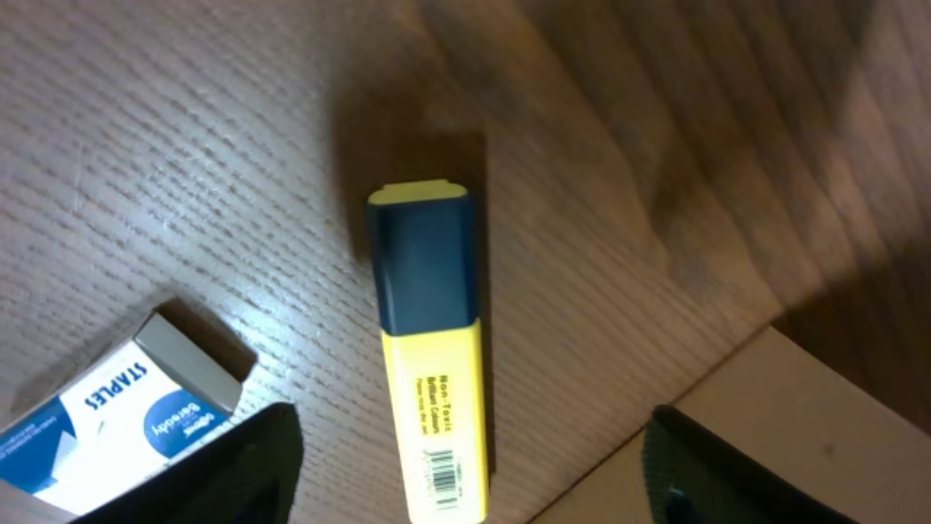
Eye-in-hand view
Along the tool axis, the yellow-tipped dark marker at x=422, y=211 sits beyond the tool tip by 0.025 metres.
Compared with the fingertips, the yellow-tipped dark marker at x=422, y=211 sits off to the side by 0.009 metres to the left.
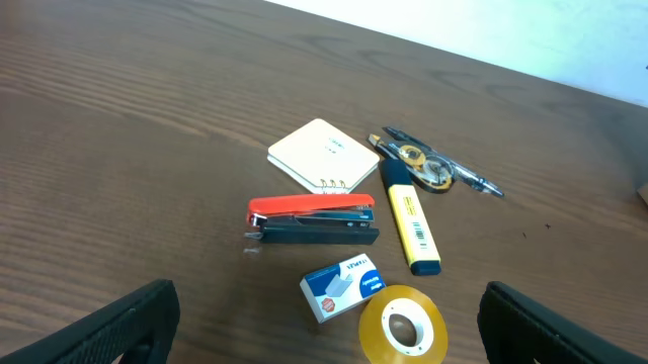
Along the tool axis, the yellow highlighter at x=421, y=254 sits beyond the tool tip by 0.134 metres.
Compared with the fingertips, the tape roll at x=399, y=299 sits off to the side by 0.050 metres to the right.
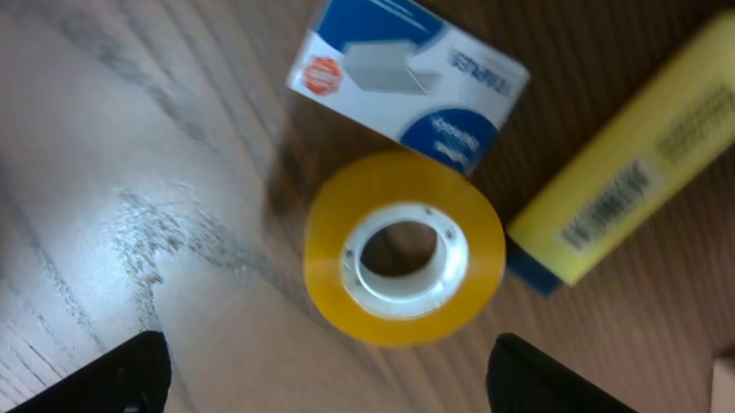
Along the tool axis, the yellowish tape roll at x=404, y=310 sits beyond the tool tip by 0.023 metres.
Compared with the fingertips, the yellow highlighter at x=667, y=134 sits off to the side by 0.088 metres to the right.
